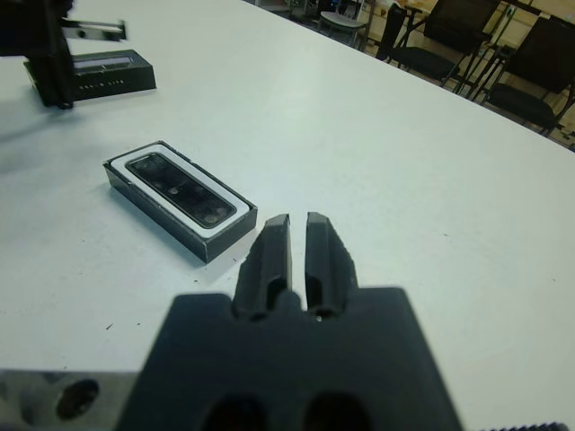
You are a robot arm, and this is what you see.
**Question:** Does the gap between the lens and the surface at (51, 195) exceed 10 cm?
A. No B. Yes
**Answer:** B

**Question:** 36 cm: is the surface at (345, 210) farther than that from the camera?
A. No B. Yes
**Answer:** A

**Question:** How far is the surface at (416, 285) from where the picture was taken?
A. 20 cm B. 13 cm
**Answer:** A

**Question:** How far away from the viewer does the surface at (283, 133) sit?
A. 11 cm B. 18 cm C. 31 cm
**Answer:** C

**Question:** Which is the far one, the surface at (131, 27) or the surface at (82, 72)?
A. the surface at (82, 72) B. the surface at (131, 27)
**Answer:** B

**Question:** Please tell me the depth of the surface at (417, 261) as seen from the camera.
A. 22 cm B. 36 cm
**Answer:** A

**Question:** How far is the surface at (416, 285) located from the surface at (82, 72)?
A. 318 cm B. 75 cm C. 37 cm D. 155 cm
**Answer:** C

